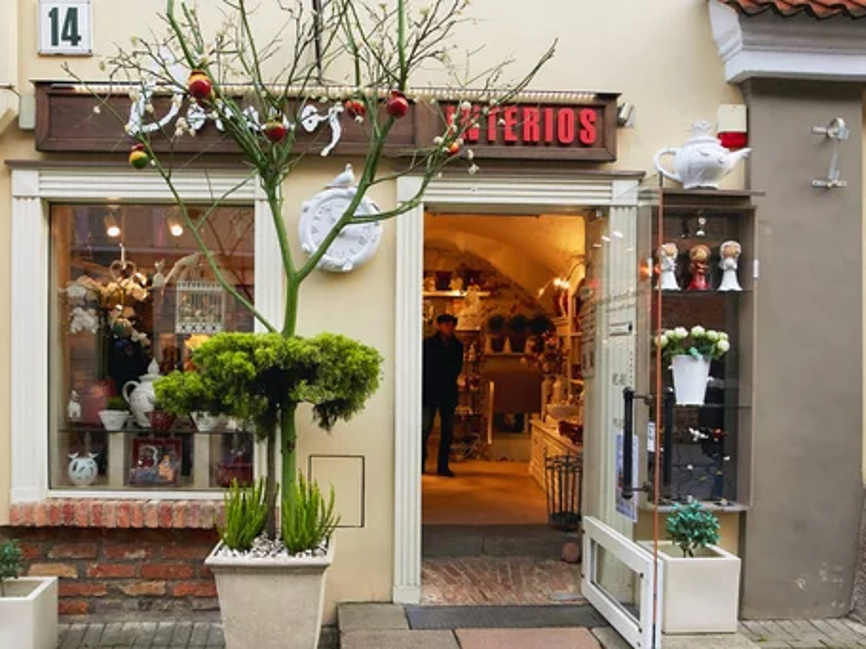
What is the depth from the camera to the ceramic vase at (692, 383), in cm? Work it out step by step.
Edge pixels: (689, 354), (689, 406)
Physical size across the view ≈ 31.1 cm
Size in the image = 406 − 354 = 52 px
Focal length ≈ 780 px
Distance from the camera = focal length × physical size ÷ size in the image = 780 × 31.1 ÷ 52 = 466.5 cm
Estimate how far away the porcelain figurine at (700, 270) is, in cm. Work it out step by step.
Edge pixels: (700, 244), (699, 291)
Physical size across the view ≈ 29.6 cm
Size in the image = √((700 − 699)² + (291 − 244)²) = 47 px
Distance from the camera = focal length × physical size ÷ size in the image = 780 × 29.6 ÷ 47 = 491.2 cm
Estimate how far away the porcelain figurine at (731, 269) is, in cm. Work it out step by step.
Edge pixels: (730, 240), (730, 291)
Physical size across the view ≈ 32.0 cm
Size in the image = 291 − 240 = 51 px
Distance from the camera = focal length × physical size ÷ size in the image = 780 × 32.0 ÷ 51 = 489.4 cm
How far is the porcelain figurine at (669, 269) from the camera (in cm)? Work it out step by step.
Edge pixels: (668, 242), (670, 290)
Physical size across the view ≈ 29.9 cm
Size in the image = √((670 − 668)² + (290 − 242)²) = 48 px
Distance from the camera = focal length × physical size ÷ size in the image = 780 × 29.9 ÷ 48 = 485.9 cm
